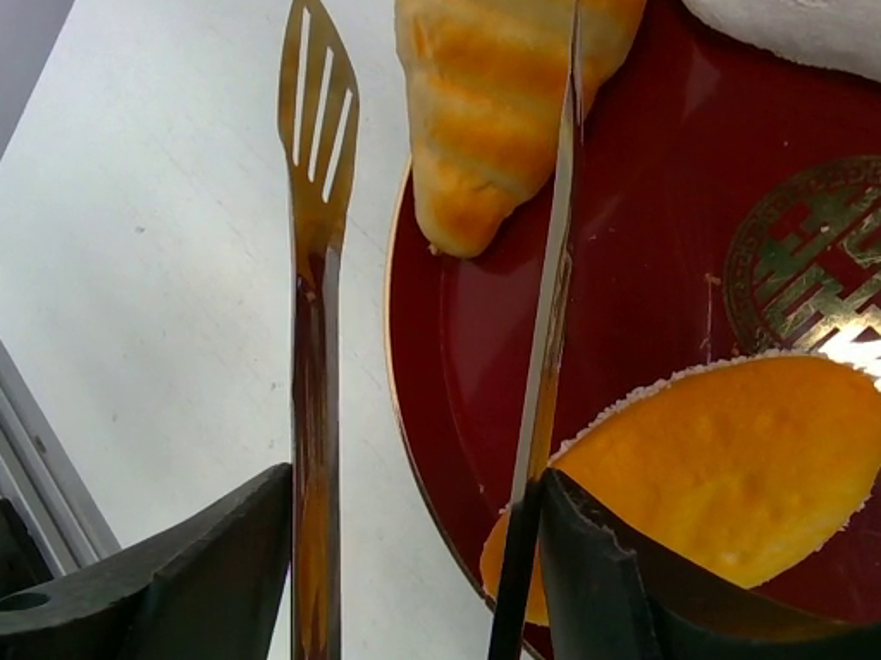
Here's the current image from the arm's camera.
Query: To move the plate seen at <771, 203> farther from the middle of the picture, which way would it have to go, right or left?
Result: right
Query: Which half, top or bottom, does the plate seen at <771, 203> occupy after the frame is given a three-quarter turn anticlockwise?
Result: bottom
